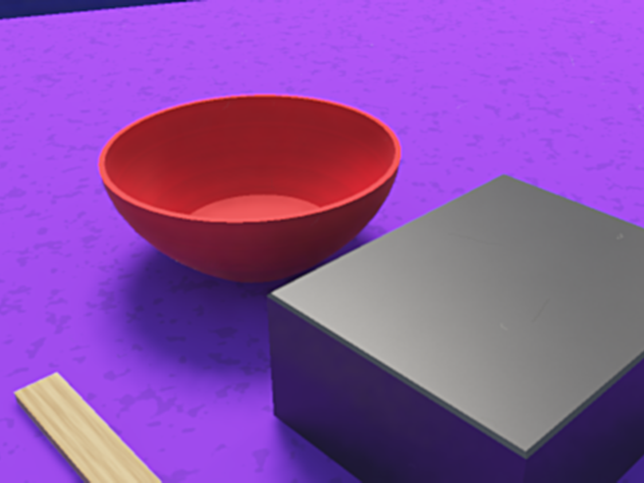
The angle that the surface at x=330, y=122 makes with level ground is 74 deg.
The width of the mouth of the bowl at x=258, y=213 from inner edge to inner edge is 9.0 cm.
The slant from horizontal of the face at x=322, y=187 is 46 deg.
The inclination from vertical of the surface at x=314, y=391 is 0 deg.
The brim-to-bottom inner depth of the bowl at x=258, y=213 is 3.0 cm.
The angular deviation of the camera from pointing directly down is 59 deg.
